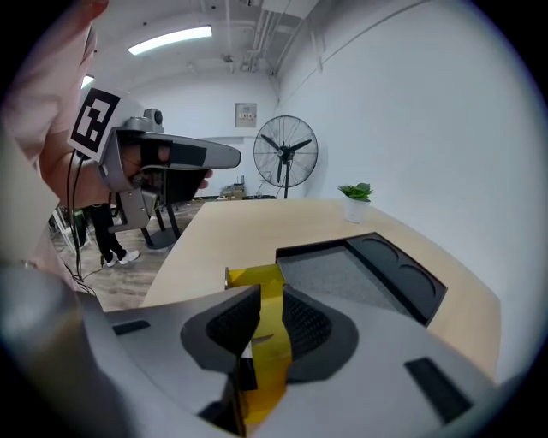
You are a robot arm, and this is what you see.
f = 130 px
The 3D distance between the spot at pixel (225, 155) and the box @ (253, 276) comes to 18.5 cm.
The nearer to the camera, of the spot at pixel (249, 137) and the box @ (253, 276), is the box @ (253, 276).
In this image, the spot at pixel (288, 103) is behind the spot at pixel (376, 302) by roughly 156.5 cm.
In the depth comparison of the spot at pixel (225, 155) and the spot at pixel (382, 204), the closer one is the spot at pixel (225, 155).
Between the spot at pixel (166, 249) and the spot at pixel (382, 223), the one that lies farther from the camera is the spot at pixel (166, 249).
